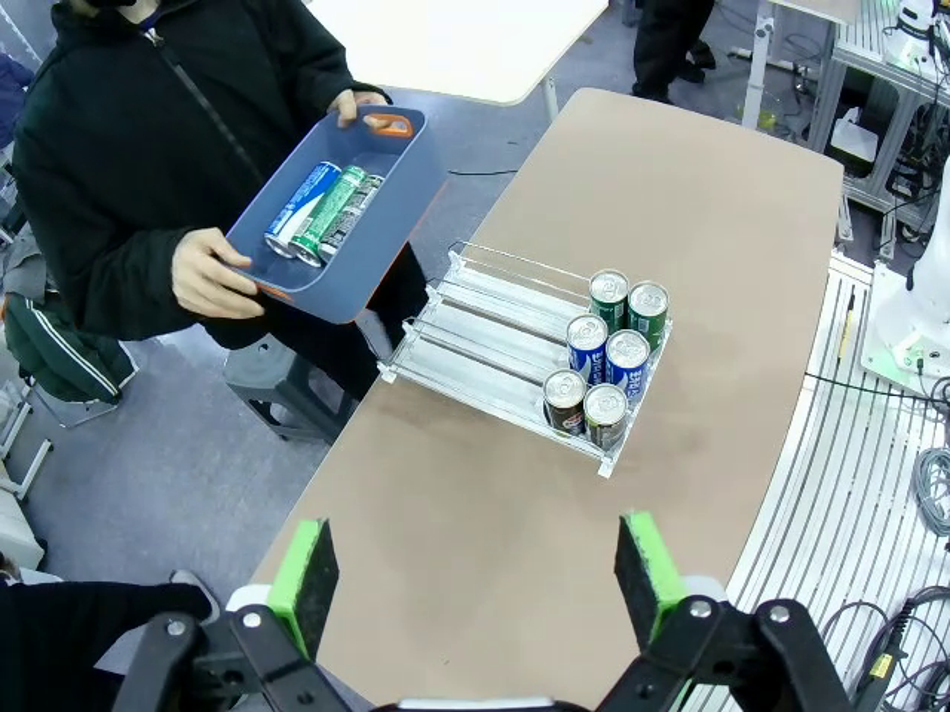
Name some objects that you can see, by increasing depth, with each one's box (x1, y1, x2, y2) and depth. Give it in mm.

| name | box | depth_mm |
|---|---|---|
| blue soda can | [606, 329, 650, 403] | 616 |
| green soda can | [628, 282, 669, 352] | 637 |
| blue soda can | [567, 314, 609, 386] | 638 |
| green soda can | [589, 270, 629, 334] | 658 |
| green soda can | [289, 166, 367, 267] | 660 |
| blue soda can | [264, 162, 341, 258] | 674 |
| white metal rack | [380, 243, 672, 478] | 826 |
| white table | [307, 0, 607, 120] | 1203 |
| gray plastic stool | [224, 335, 355, 441] | 1479 |

